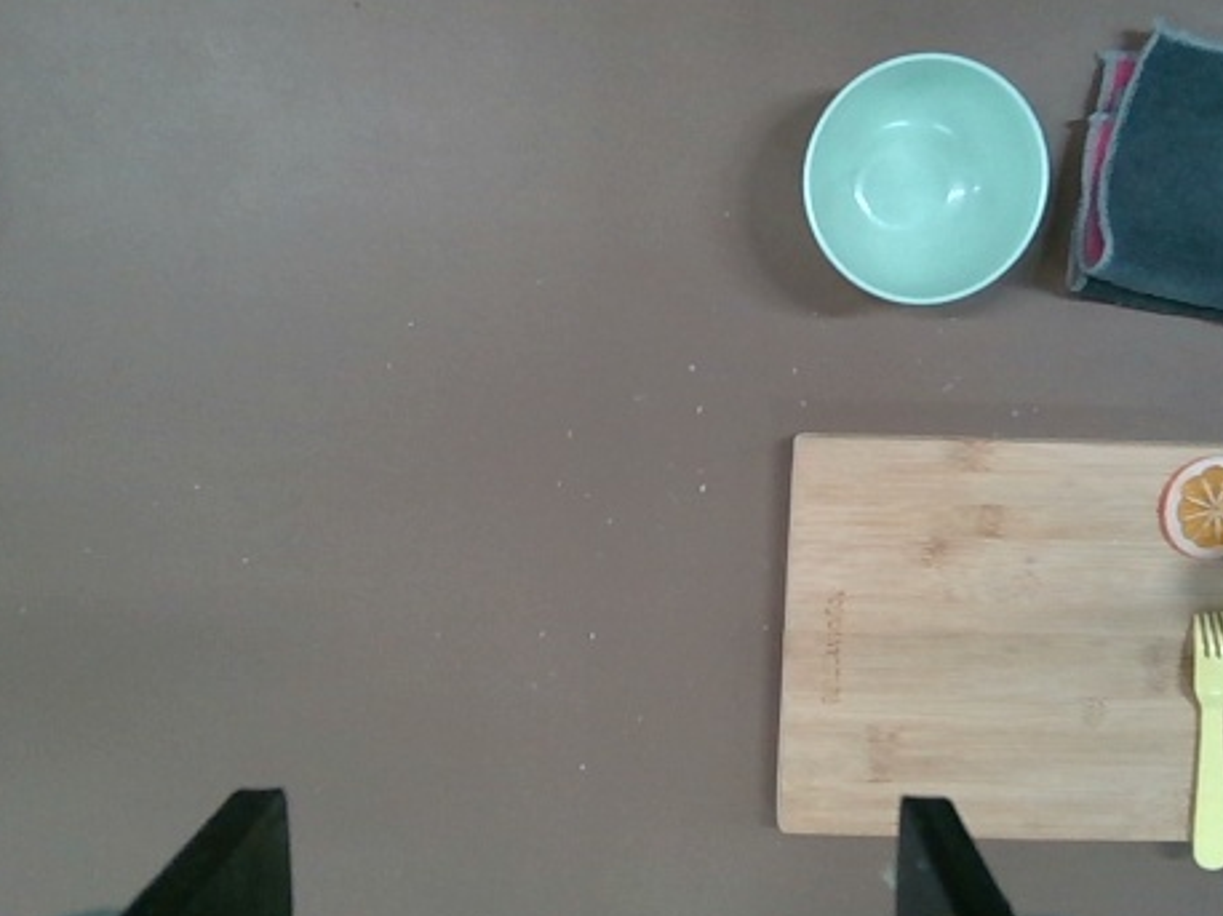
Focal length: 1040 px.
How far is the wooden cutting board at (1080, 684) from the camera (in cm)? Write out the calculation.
Real size ≈ 23.7 cm
Endpoints: (1076, 840), (1087, 444)
Size in the image = √((1087 − 1076)² + (840 − 444)²) = 396 px
Depth = focal length × real size / size in the image = 1040 × 23.7 / 396 = 62.2 cm
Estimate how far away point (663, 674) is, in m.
0.61
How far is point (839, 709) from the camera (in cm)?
59.5
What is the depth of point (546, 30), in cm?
54.6
